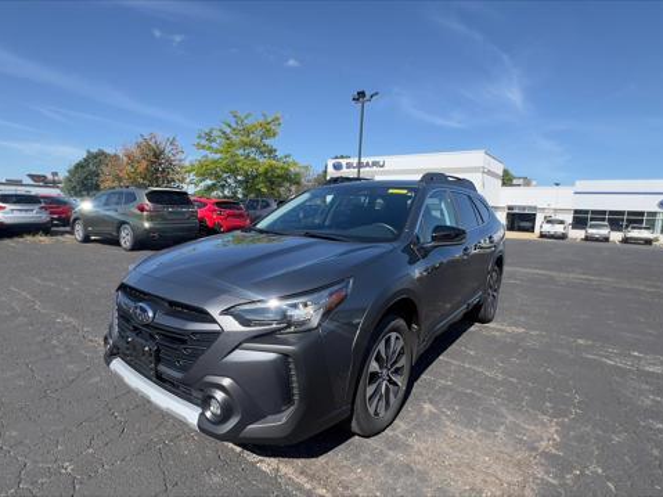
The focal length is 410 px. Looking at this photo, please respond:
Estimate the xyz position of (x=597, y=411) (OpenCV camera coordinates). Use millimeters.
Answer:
(2062, 1274, 3325)

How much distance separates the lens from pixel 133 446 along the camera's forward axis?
2.47 meters

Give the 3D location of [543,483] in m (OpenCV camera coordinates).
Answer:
(1.20, 1.34, 2.42)

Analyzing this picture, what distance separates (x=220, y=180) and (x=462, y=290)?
2909 centimetres

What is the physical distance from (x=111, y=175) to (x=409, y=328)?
4777 centimetres

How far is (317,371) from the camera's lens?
2126 millimetres

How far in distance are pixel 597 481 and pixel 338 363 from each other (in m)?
1.68

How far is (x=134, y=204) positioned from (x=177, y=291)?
31.5 feet

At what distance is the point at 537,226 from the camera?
47325mm

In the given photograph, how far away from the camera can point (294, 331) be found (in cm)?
209

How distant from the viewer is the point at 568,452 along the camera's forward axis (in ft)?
9.02

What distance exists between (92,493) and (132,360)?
73cm

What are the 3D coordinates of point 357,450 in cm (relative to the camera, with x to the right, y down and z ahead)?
(16, 127, 258)

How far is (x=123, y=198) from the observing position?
11.0m

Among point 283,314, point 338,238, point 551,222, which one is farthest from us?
point 551,222

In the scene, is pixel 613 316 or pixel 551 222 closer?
pixel 613 316

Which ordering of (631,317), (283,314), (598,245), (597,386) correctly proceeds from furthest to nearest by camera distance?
1. (598,245)
2. (631,317)
3. (597,386)
4. (283,314)

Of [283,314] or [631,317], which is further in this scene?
[631,317]

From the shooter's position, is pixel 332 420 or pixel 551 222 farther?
pixel 551 222

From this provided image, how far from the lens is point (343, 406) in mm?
2331

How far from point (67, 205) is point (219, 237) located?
1853cm

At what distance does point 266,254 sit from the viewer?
106 inches

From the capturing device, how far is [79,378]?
3.28 m
